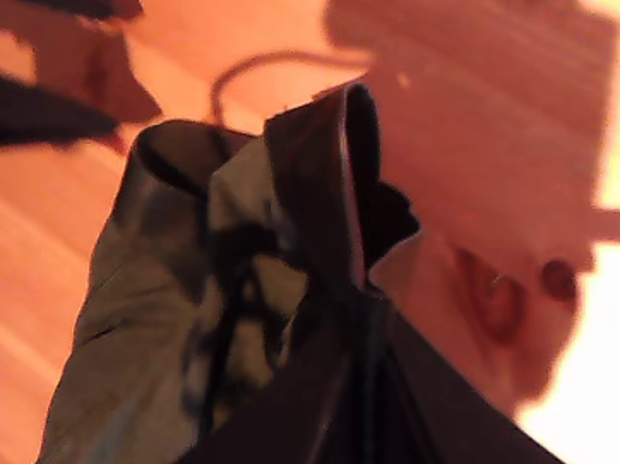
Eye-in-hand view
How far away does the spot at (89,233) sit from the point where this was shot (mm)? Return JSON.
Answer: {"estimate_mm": 351}
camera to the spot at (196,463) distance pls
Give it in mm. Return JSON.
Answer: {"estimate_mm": 85}
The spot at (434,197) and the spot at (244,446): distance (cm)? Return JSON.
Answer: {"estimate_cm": 23.1}
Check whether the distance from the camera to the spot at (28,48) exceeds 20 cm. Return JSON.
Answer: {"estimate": true}
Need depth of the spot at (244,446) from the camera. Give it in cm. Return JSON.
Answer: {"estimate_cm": 8.8}
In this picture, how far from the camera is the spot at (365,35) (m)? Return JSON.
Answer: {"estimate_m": 0.316}
